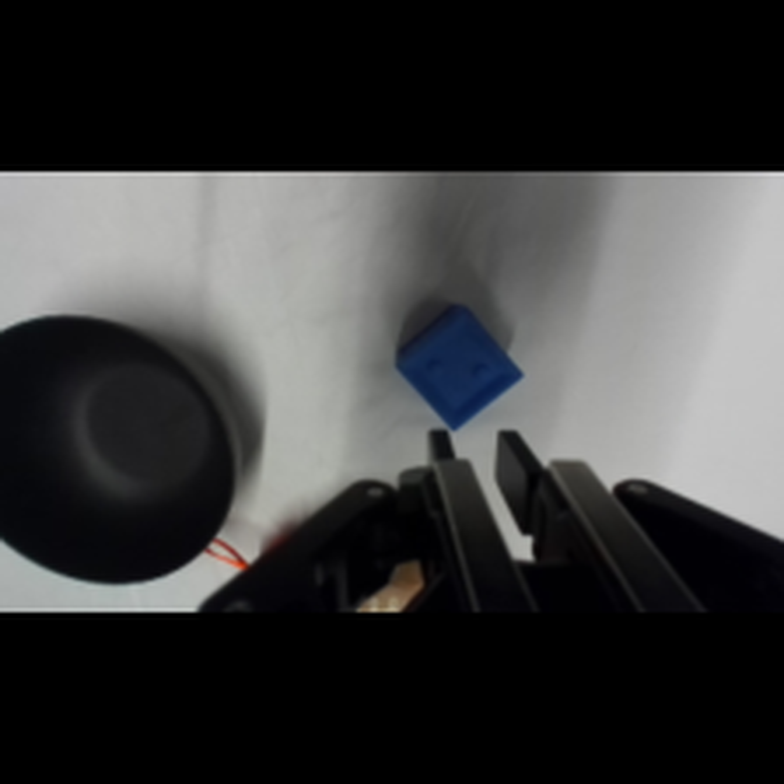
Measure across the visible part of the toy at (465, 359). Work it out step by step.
Real size ~ 5.1 cm
Opposite edges: (424, 395), (491, 338)
Apparent size = sqrt((491 - 424)**2 + (395 - 338)**2) = 88 px
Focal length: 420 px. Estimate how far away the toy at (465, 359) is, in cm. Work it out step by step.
Depth = focal length * real size / apparent size = 420 * 5.1 / 88 = 24.3 cm
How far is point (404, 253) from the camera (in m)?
0.284
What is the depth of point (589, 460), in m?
0.319
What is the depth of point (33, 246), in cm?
28.5
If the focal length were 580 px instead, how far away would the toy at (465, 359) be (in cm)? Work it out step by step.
Depth = focal length * real size / apparent size = 580 * 5.1 / 88 = 33.6 cm
